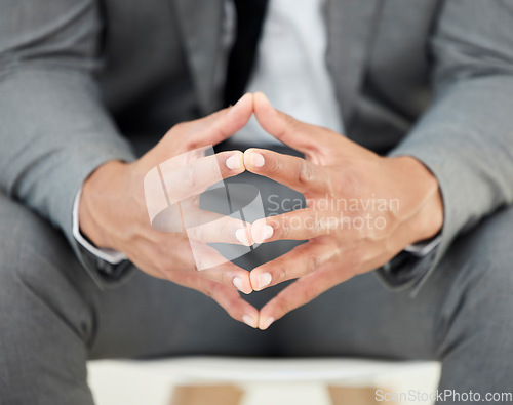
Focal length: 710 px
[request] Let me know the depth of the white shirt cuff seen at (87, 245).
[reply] around 57.3 centimetres
